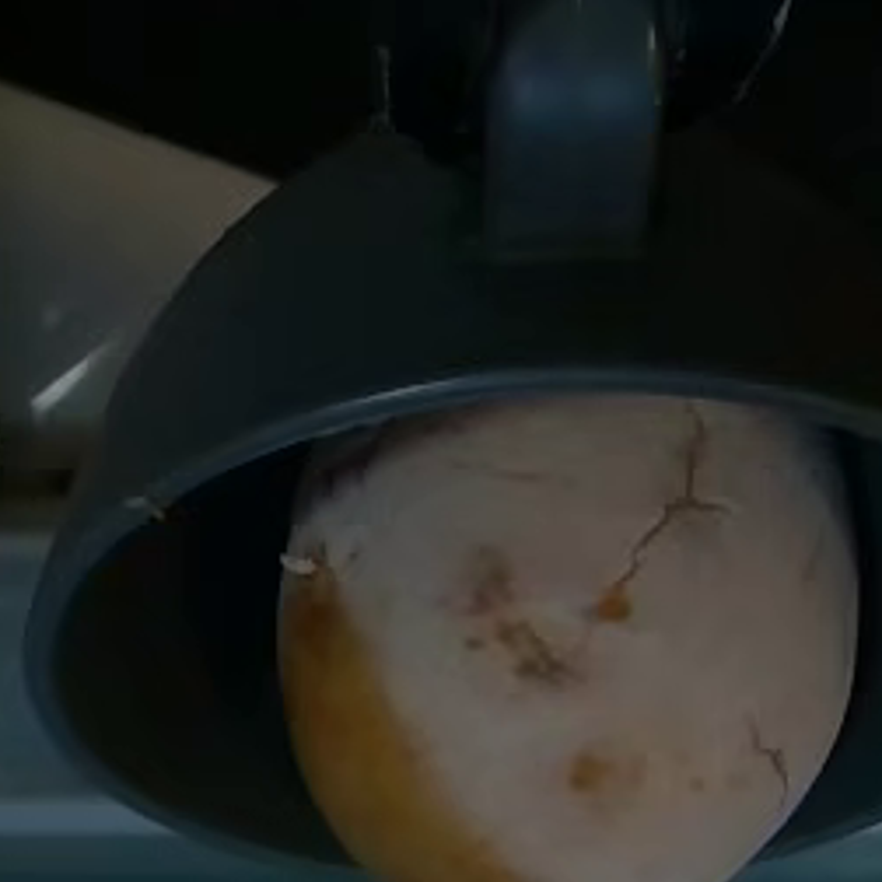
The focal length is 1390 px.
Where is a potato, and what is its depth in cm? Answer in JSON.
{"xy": [568, 624], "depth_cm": 10.1}
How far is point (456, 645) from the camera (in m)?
0.10
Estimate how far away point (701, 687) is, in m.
0.10
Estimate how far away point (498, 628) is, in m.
0.10
